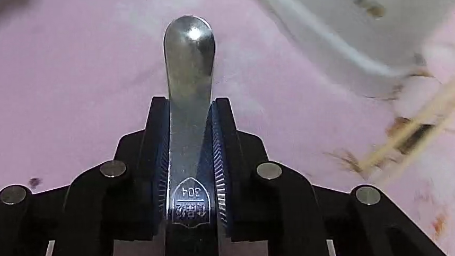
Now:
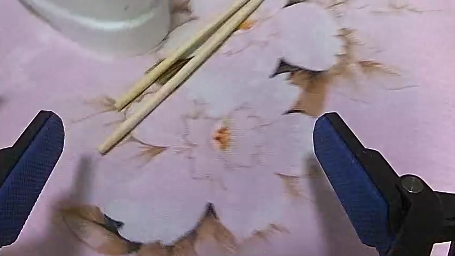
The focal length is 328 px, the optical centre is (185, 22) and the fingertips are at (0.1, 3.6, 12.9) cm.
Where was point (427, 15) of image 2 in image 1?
out of view
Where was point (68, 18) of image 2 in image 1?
[314, 30]
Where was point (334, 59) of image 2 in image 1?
out of view
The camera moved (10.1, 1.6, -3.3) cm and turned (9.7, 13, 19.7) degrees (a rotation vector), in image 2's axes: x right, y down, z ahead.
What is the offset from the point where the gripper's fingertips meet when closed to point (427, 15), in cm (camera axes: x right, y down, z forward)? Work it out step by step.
Same point in image 1: out of view, so can't triangulate
Depth by eye ≈ 18.3 cm
Right of the camera ≈ 16.9 cm
Down from the camera ≈ -0.5 cm
From the fingertips = (right, down, depth) − fingertips = (16.9, -0.5, 18.3) − (0.1, 3.6, 12.9) = (16.8, -4.1, 5.4) cm
Would closing now pinch that exact spot? no
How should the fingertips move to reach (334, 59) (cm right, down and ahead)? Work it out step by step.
Same point in image 1: out of view, so can't triangulate
Depth by eye ≈ 16.6 cm
Right of the camera ≈ 8.2 cm
Down from the camera ≈ 2.0 cm
From the fingertips = (right, down, depth) − fingertips = (8.2, 2.0, 16.6) − (0.1, 3.6, 12.9) = (8.1, -1.6, 3.7) cm
Would closing now pinch that exact spot? no
